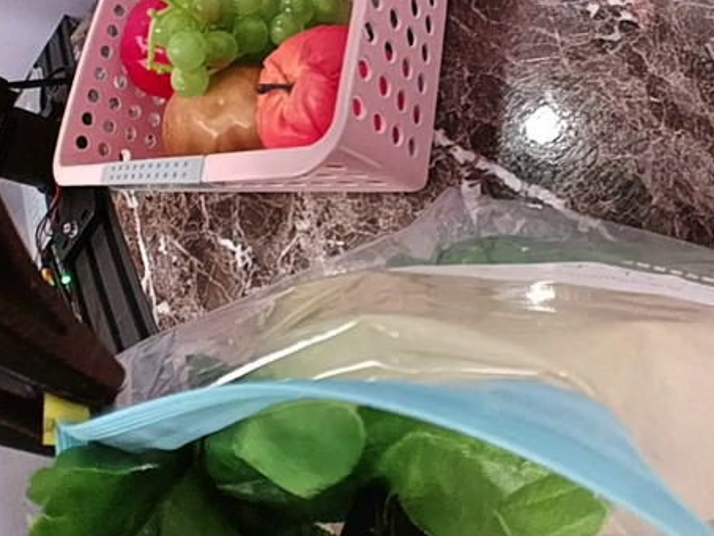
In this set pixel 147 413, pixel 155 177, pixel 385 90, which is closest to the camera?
pixel 147 413

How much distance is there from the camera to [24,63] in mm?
553

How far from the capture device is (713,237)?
17.2cm

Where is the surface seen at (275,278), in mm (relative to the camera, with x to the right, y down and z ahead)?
(-43, 6, 283)

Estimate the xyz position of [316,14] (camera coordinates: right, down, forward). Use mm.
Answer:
(-22, -130, 257)

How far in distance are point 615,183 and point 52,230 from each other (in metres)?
0.43

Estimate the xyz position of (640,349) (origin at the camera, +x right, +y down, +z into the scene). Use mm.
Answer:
(98, 29, 169)

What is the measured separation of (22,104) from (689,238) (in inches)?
25.48

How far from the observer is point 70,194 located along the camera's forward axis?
0.41 metres

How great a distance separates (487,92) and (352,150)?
0.09 metres

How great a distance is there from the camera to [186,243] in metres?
0.33

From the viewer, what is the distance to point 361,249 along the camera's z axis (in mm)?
255

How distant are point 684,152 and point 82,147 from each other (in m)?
0.32

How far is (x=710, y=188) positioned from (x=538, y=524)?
0.16m

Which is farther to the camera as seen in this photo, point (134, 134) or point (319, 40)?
point (134, 134)

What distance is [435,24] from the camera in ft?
0.76

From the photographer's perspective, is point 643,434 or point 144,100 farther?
point 144,100

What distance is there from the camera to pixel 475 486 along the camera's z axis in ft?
0.26

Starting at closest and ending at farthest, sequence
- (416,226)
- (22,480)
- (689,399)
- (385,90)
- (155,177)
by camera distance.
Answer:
(689,399)
(385,90)
(155,177)
(416,226)
(22,480)

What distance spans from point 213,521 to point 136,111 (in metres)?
0.29

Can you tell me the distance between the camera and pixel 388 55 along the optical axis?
7.75 inches

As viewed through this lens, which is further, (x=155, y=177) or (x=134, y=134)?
(x=134, y=134)

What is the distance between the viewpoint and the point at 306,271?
0.890 ft
